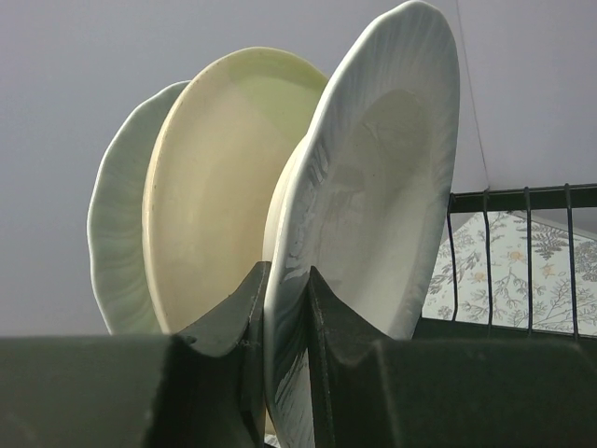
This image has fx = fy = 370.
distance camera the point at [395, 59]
0.137 meters.

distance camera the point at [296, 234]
0.107 meters.

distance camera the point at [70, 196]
0.344 meters.

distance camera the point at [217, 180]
0.160 meters.

